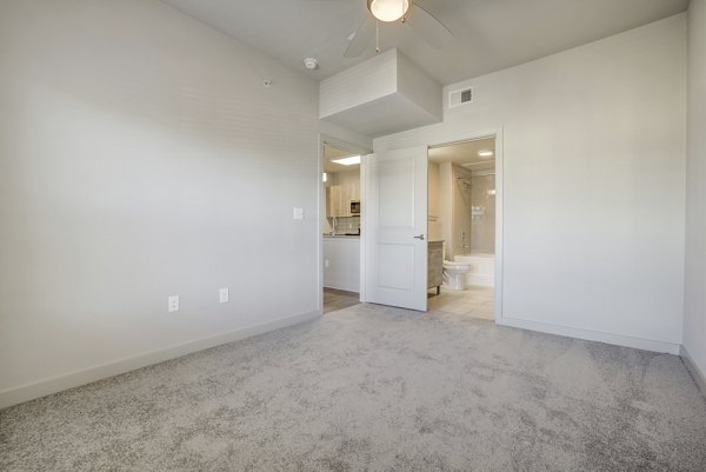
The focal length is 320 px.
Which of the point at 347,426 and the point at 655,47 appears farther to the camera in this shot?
the point at 655,47

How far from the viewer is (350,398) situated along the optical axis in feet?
6.21

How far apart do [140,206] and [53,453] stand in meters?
1.49

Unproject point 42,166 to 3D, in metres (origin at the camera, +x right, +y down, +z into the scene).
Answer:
(-1.87, -0.42, 1.90)

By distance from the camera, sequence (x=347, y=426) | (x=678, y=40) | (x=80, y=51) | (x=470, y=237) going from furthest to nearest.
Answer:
1. (x=470, y=237)
2. (x=678, y=40)
3. (x=80, y=51)
4. (x=347, y=426)

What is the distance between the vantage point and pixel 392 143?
434cm

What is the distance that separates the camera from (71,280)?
2012 millimetres

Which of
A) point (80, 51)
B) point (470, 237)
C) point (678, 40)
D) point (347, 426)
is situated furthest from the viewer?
point (470, 237)

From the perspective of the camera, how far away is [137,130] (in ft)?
7.47

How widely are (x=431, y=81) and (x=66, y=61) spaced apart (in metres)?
3.18

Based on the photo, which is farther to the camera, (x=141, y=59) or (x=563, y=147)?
(x=563, y=147)

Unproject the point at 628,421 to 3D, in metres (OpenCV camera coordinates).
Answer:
(1.46, 0.98, 1.67)

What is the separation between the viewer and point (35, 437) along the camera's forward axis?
1.54m

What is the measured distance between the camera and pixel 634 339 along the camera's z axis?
107 inches

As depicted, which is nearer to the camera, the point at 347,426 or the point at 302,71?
the point at 347,426

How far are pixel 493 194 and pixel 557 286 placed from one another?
172 inches

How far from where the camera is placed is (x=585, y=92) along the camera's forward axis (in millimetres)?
2922

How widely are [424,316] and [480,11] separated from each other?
3020 mm

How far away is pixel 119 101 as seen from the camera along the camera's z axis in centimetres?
220

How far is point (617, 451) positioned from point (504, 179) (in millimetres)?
2534

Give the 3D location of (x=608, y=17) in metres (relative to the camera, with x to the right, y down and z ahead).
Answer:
(2.06, -1.77, 2.54)

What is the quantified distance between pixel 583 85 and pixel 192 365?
4.14 m

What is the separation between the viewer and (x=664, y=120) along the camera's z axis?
102 inches
